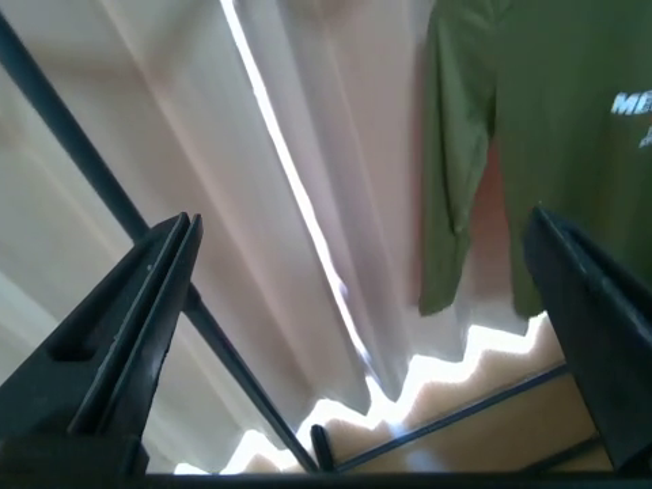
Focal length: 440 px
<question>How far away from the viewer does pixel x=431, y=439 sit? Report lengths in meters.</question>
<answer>1.017 meters</answer>
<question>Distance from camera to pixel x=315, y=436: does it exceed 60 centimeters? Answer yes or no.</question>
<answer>yes</answer>
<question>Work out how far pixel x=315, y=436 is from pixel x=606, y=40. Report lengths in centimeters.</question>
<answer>97.9 centimeters</answer>
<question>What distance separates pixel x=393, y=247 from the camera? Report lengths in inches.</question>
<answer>31.6 inches</answer>
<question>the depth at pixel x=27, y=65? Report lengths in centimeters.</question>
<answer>28.6 centimeters</answer>
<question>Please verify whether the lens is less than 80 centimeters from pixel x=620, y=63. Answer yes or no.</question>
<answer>yes</answer>
